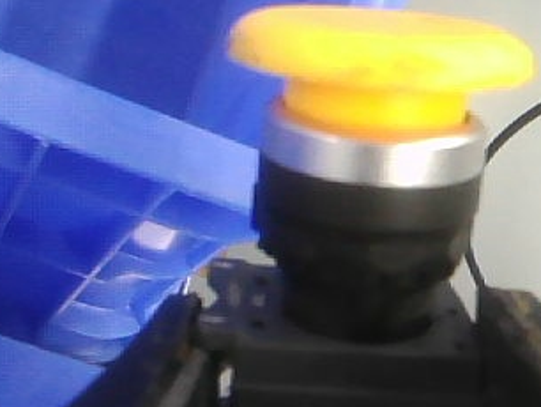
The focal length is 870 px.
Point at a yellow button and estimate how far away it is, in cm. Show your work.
Location: (370, 71)
Opposite edges: (241, 63), (518, 83)
Size in pixels = √((518 - 241)² + (83 - 63)²) = 278 px
Physical size ≈ 3.3 cm
Depth = focal length × physical size / size in pixels = 870 × 3.3 / 278 = 10.3 cm
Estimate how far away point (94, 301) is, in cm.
26.2
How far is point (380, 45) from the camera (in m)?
0.095
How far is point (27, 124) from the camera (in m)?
0.165
